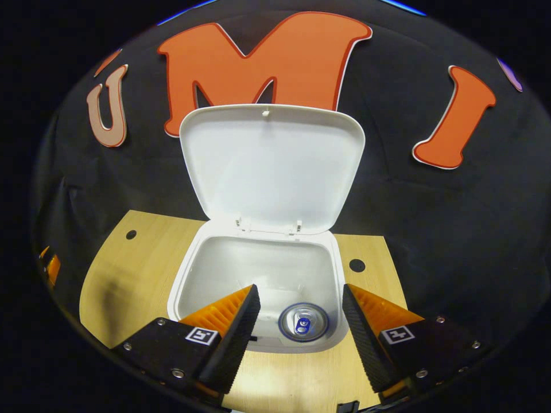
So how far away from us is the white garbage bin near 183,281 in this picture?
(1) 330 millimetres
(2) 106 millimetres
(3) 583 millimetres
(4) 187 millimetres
(4) 187 millimetres
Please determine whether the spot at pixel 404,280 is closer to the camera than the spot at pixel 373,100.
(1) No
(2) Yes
(1) No
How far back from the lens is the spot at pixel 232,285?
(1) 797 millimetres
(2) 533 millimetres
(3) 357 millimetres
(3) 357 millimetres
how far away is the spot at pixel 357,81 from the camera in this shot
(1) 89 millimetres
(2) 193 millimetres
(2) 193 millimetres
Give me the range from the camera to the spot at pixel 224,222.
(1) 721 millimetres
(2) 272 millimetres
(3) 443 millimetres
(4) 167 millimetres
(2) 272 millimetres
